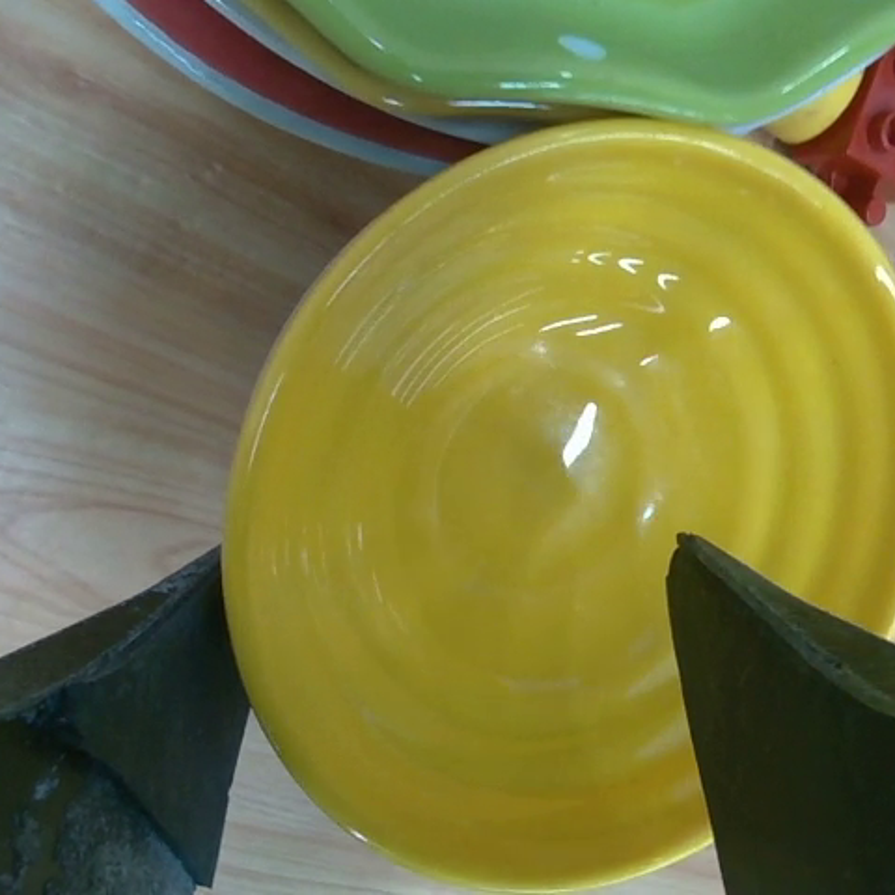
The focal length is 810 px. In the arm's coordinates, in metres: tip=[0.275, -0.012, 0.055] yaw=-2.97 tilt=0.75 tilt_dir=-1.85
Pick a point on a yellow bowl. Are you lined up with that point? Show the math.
Yellow bowl: at (599, 362)
Going straight down, the gripper lands at: (471, 549)
Offset right in the image: about 0.023 m
Offset up in the image: about 0.035 m
Image right, in the arm's axes = (cos(yaw), sin(yaw)) = (cos(-2.97), sin(-2.97)) = (-0.985, -0.171)
Image up, in the arm's axes = (-sin(yaw), cos(yaw)) = (0.171, -0.985)
Move = offset right * image right + offset up * image up = 0.023 * (-0.985, -0.171) + 0.035 * (0.171, -0.985) = (-0.017, -0.038) m
New position = tip + move = (0.275, -0.012) + (-0.017, -0.038) = (0.258, -0.050) m
Distance to move = sqrt((-0.017)^2 + (-0.038)^2) = 0.042 m
Lined up (within 0.02 m)? 0.042 >= 0.02, so no
